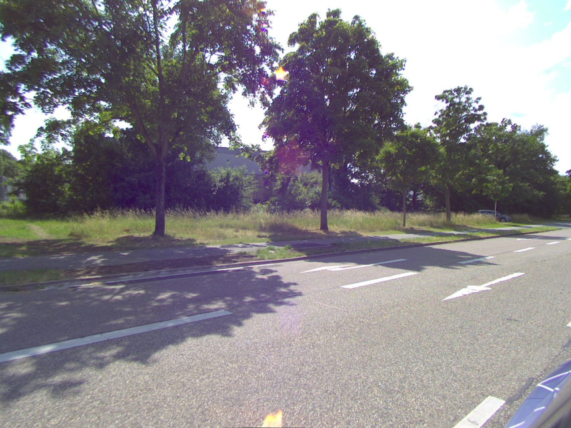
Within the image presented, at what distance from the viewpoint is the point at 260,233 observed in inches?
704

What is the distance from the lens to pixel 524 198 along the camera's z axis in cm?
5432

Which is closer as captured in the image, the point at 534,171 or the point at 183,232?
the point at 183,232

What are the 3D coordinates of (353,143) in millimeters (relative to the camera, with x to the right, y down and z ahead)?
(3295, -3271, 17363)

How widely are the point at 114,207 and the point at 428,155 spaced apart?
78.7 feet

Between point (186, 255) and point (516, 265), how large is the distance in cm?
988

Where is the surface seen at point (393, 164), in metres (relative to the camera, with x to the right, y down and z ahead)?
(8.45, -3.73, 28.32)

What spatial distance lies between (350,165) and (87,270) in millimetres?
39764

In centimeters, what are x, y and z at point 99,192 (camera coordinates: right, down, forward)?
(-1425, -157, 2632)

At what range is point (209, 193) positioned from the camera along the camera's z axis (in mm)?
34223

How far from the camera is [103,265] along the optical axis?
873 centimetres

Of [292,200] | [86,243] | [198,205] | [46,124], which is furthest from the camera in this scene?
[292,200]

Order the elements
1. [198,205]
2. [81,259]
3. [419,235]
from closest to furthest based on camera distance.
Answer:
[81,259] < [419,235] < [198,205]

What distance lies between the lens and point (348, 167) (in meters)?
46.2

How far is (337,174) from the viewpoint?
142 ft

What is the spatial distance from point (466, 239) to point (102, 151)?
82.4 ft

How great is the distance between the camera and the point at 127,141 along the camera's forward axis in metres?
28.1

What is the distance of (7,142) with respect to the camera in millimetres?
30909

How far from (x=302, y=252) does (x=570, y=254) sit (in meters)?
10.5

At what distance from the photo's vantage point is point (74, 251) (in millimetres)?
10539

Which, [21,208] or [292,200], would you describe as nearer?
[21,208]

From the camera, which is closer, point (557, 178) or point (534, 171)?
point (534, 171)

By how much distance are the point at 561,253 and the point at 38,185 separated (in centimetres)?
3231
